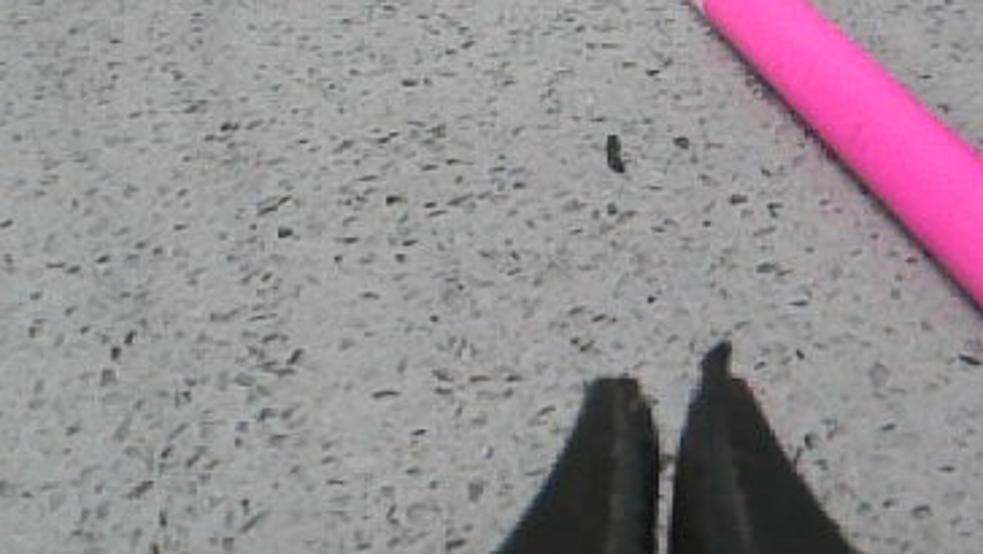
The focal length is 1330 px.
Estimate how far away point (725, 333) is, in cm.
19.1
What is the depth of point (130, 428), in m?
0.178
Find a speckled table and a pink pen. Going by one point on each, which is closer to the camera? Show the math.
Speckled table: at (211, 41), depth: about 25.8 cm
Pink pen: at (862, 104), depth: about 21.5 cm
Comparison: 21.5 < 25.8
Answer: pink pen
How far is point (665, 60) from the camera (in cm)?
25.0
